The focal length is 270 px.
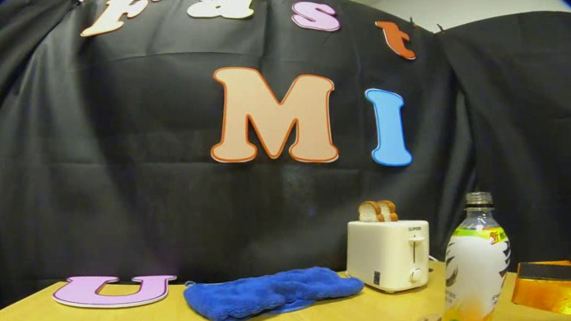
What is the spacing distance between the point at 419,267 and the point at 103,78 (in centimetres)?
97.8

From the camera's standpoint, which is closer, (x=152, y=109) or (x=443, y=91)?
(x=152, y=109)

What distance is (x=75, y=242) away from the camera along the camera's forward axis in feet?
1.574

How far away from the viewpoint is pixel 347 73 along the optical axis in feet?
2.853

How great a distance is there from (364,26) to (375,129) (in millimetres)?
601

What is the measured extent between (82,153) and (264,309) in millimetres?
616

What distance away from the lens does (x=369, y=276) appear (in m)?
0.512

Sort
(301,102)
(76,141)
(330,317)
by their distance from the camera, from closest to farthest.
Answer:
(330,317)
(76,141)
(301,102)

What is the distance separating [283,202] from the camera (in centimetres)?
69.2

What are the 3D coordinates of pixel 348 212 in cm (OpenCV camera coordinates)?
(18.5, 16.8, 73.7)

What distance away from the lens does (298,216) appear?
69.6 centimetres

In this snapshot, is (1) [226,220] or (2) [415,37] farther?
(2) [415,37]

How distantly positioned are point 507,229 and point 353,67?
0.805 metres

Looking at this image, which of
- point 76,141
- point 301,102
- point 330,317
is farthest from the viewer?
point 301,102

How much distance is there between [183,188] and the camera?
0.618 metres

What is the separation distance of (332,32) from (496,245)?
1.006m

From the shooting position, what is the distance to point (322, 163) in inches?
29.44

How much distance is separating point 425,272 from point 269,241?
402mm

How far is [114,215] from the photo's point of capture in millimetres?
543

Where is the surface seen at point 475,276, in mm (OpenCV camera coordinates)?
(161, 97, 156)

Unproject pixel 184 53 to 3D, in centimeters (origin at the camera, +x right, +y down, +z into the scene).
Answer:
(-29.5, -38.9, 70.7)

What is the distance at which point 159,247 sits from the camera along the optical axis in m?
0.566
